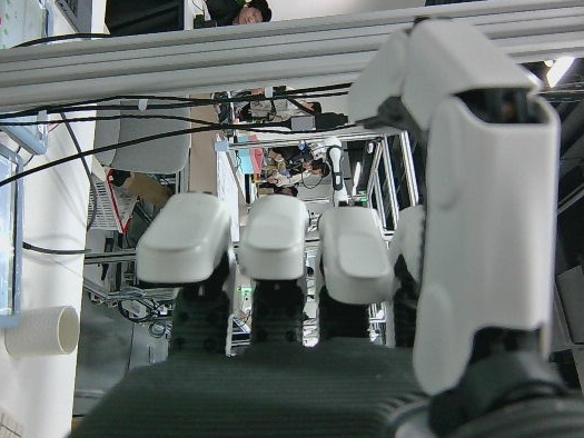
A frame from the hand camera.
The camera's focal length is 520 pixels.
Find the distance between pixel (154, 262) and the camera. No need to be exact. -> ~11 cm
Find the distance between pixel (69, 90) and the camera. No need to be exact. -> ~51 cm
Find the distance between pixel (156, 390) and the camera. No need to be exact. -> ~13 cm
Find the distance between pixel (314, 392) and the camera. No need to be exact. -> ~13 cm
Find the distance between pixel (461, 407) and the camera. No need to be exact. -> ~12 cm
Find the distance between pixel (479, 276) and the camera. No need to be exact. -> ~12 cm
